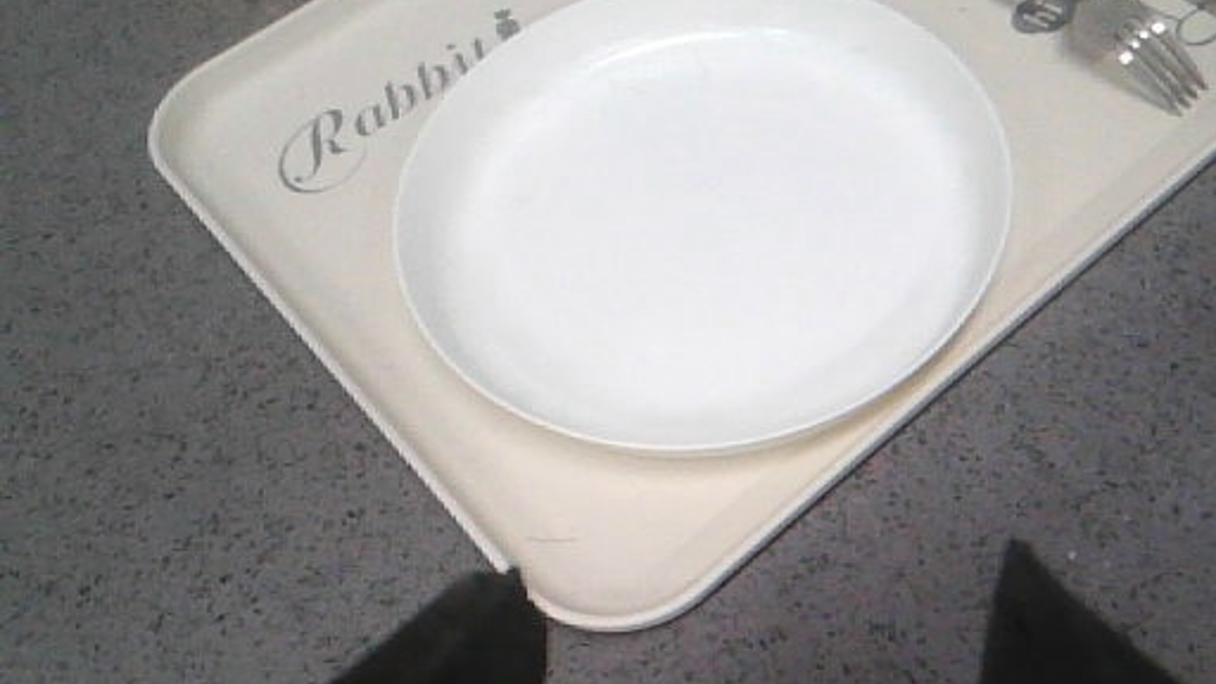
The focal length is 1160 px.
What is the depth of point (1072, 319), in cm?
33.6
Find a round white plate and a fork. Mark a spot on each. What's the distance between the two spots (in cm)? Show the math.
Round white plate: at (704, 210), depth ≈ 36.3 cm
Fork: at (1117, 32), depth ≈ 39.0 cm
Difference across the image ≈ 15.0 cm
Depth difference = 39.0 - 36.3 = 2.7 cm
Straight-line distance = √(difference across the image² + depth difference²) = √(15.0² + 2.7²) = 15.2 cm
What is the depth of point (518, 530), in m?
0.312
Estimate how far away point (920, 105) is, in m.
0.371
